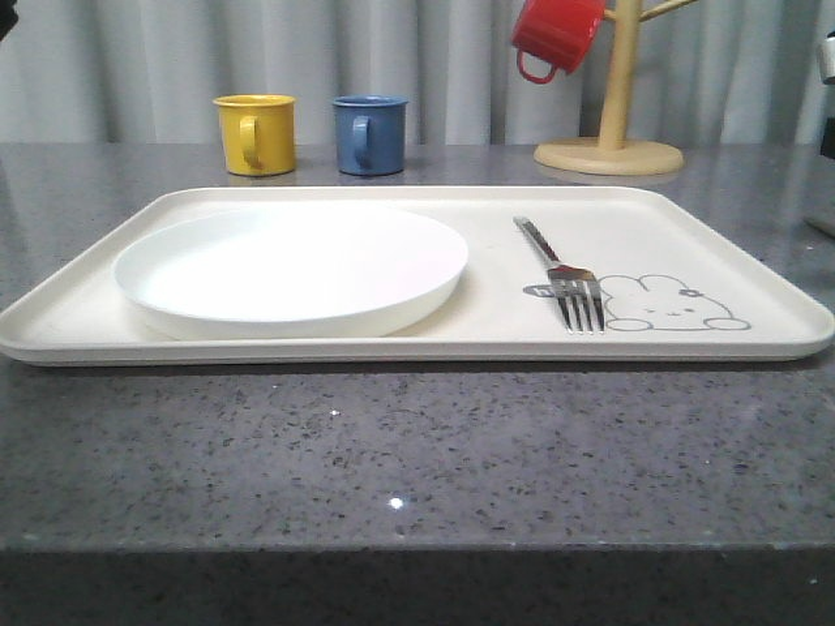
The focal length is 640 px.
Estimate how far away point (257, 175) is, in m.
0.607
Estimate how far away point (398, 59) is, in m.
0.737
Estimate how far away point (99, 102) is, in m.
0.777
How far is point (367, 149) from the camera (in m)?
0.598
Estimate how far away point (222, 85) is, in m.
0.776
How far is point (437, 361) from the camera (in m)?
0.276
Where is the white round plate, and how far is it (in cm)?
(175, 277), 36.2 cm
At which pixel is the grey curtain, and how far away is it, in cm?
(73, 72), 74.7 cm
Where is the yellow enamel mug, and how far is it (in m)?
(257, 128), 0.589 m
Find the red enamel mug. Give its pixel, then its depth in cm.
(560, 33), 60.8 cm
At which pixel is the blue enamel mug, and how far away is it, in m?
(369, 127), 0.592 m
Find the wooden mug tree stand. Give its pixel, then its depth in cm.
(609, 153), 66.5 cm
